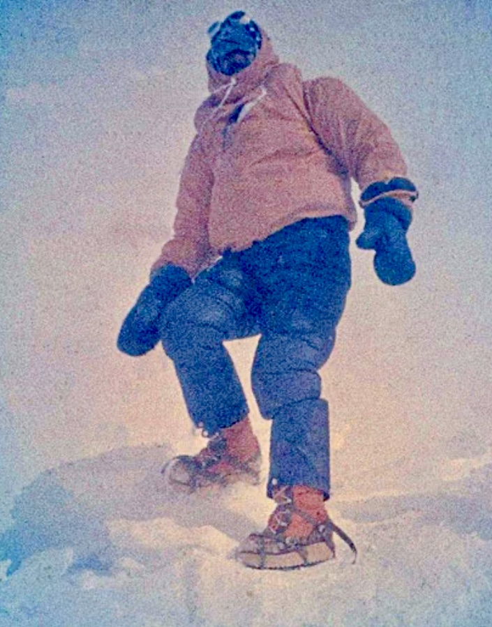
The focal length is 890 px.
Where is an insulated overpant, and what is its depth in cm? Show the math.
Position in the image: (286, 346)
Edges: (267, 492), (276, 233)
Size in pixels = √((276 − 267)² + (492 − 233)²) = 259 px
Actual size ≈ 82.6 cm
Distance = focal length × actual size ÷ size in pixels = 890 × 82.6 ÷ 259 = 283.8 cm
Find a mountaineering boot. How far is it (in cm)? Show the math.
Position in the image: (293, 533)
Edges: (243, 562), (326, 513)
Size in pixels = √((326 − 243)² + (562 − 513)²) = 96 px
Actual size ≈ 27.0 cm
Distance = focal length × actual size ÷ size in pixels = 890 × 27.0 ÷ 96 = 250.3 cm
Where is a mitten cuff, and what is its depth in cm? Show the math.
Position in the image: (390, 192)
Edges: (361, 194), (416, 189)
Size in pixels = √((416 − 361)² + (194 − 189)²) = 55 px
Actual size ≈ 17.6 cm
Distance = focal length × actual size ÷ size in pixels = 890 × 17.6 ÷ 55 = 284.8 cm
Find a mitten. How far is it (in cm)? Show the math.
Position in the image: (389, 229)
Edges: (386, 183), (392, 284)
Size in pixels = √((392 − 386)² + (284 − 183)²) = 101 px
Actual size ≈ 31.4 cm
Distance = focal length × actual size ÷ size in pixels = 890 × 31.4 ÷ 101 = 276.7 cm
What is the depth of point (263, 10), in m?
3.387
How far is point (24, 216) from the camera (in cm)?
335.5
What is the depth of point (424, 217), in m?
3.395
